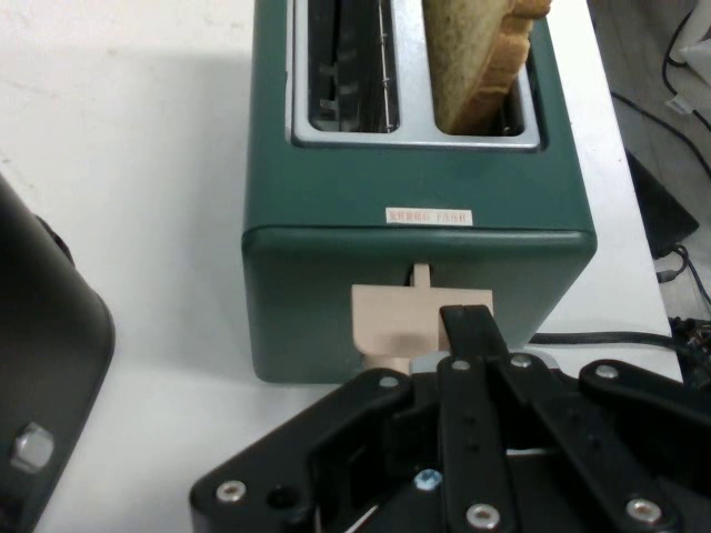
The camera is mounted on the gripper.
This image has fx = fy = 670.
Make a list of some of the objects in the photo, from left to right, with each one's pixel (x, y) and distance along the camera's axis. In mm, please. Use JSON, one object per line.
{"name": "green toaster", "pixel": [352, 178], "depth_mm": 235}
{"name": "bread slice", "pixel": [477, 49], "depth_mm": 263}

